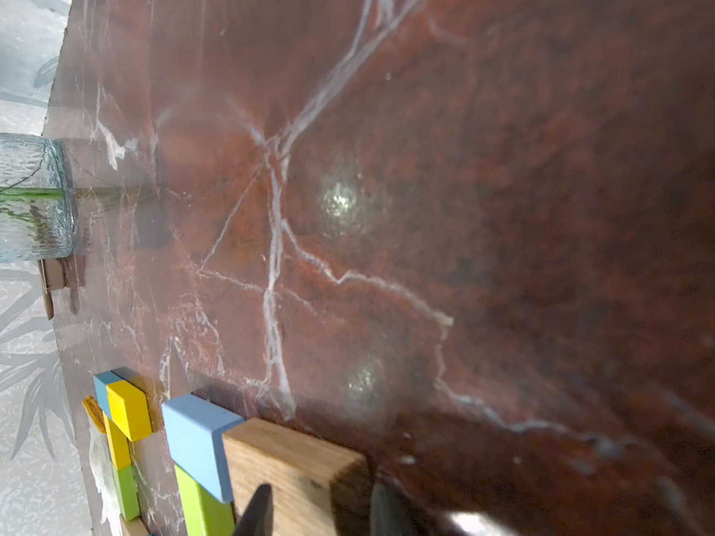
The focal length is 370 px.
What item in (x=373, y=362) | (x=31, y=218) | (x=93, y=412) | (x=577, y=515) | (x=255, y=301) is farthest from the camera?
(x=93, y=412)

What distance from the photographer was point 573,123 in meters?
0.059

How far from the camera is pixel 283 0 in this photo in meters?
0.098

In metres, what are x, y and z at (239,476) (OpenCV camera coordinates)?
(-0.042, 0.068, 0.121)

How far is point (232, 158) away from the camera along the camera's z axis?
126mm

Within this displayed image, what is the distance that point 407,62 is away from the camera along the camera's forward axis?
76 millimetres

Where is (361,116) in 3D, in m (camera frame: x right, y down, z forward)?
(0.000, -0.031, 0.085)

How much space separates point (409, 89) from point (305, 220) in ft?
0.138

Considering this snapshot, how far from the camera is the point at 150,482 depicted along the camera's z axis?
0.907ft

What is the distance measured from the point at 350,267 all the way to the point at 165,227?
0.421ft

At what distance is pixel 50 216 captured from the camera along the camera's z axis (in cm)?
34.7

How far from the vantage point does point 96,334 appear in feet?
1.175

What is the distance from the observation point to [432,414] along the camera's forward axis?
0.081 m

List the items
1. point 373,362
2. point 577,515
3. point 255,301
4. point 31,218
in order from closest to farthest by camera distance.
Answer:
point 577,515 → point 373,362 → point 255,301 → point 31,218

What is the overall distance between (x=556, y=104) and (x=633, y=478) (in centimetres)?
5.4

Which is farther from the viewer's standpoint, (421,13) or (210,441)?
(210,441)

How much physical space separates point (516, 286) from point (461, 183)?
0.065 ft

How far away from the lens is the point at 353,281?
9.3 cm

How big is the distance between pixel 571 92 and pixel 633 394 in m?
0.042

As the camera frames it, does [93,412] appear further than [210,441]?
Yes

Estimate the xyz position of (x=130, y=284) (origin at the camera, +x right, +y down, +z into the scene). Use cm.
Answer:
(-15.7, 1.1, 23.8)

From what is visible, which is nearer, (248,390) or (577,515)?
(577,515)

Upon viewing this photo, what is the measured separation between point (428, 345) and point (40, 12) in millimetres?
414
